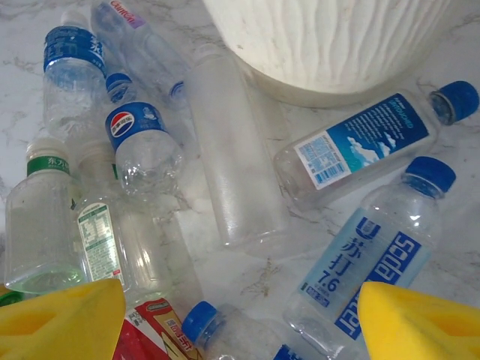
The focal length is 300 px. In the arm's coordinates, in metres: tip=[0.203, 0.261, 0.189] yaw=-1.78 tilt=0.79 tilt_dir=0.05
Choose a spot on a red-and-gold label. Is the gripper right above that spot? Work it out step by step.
Red-and-gold label: pixel (161, 322)
Going straight down, the gripper lands at: (292, 287)
Gap right in the picture ≈ -0.100 m
Gap up in the picture ≈ -0.026 m
Picture right, in the arm's axes = (cos(yaw), sin(yaw)) = (cos(-1.78), sin(-1.78)) = (-0.208, -0.978)
Picture up, in the arm's axes = (-sin(yaw), cos(yaw)) = (0.978, -0.208)
Move = gap right × picture right + gap up × picture up = -0.100 × (-0.208, -0.978) + (-0.026) × (0.978, -0.208) = (-0.005, 0.103) m
Goal = tip + move = (0.203, 0.261) + (-0.005, 0.103) = (0.198, 0.364) m
Length of the move = √((-0.005)² + 0.103²) = 0.103 m
Lined up (within 0.02 m)? 0.103 ≥ 0.02, so no
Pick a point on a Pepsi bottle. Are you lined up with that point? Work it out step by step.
Pepsi bottle: pixel (139, 139)
Going straight down, the gripper lands at: (292, 287)
Gap right in the picture ≈ -0.125 m
Gap up in the picture ≈ 0.126 m
Picture right, in the arm's axes = (cos(yaw), sin(yaw)) = (cos(-1.78), sin(-1.78)) = (-0.208, -0.978)
Picture up, in the arm's axes = (-sin(yaw), cos(yaw)) = (0.978, -0.208)
Move = gap right × picture right + gap up × picture up = -0.125 × (-0.208, -0.978) + 0.126 × (0.978, -0.208) = (0.149, 0.096) m
Goal = tip + move = (0.203, 0.261) + (0.149, 0.096) = (0.352, 0.357) m
Length of the move = √(0.149² + 0.096²) = 0.177 m
Lined up (within 0.02 m)? 0.177 ≥ 0.02, so no
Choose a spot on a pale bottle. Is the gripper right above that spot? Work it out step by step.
Pale bottle: pixel (41, 217)
Going straight down, the gripper lands at: (292, 287)
Gap right in the picture ≈ -0.216 m
Gap up in the picture ≈ 0.057 m
Picture right, in the arm's axes = (cos(yaw), sin(yaw)) = (cos(-1.78), sin(-1.78)) = (-0.208, -0.978)
Picture up, in the arm's axes = (-sin(yaw), cos(yaw)) = (0.978, -0.208)
Move = gap right × picture right + gap up × picture up = -0.216 × (-0.208, -0.978) + 0.057 × (0.978, -0.208) = (0.101, 0.199) m
Goal = tip + move = (0.203, 0.261) + (0.101, 0.199) = (0.304, 0.460) m
Length of the move = √(0.101² + 0.199²) = 0.223 m
Lined up (within 0.02 m)? 0.223 ≥ 0.02, so no
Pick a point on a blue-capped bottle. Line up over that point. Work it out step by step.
Blue-capped bottle: pixel (225, 334)
Going straight down, the gripper lands at: (292, 287)
Gap right in the picture ≈ -0.052 m
Gap up in the picture ≈ -0.035 m
Picture right, in the arm's axes = (cos(yaw), sin(yaw)) = (cos(-1.78), sin(-1.78)) = (-0.208, -0.978)
Picture up, in the arm's axes = (-sin(yaw), cos(yaw)) = (0.978, -0.208)
Move = gap right × picture right + gap up × picture up = -0.052 × (-0.208, -0.978) + (-0.035) × (0.978, -0.208) = (-0.023, 0.058) m
Goal = tip + move = (0.203, 0.261) + (-0.023, 0.058) = (0.180, 0.319) m
Length of the move = √((-0.023)² + 0.058²) = 0.062 m
Lined up to begin with (within 0.02 m)? 0.062 ≥ 0.02, so no
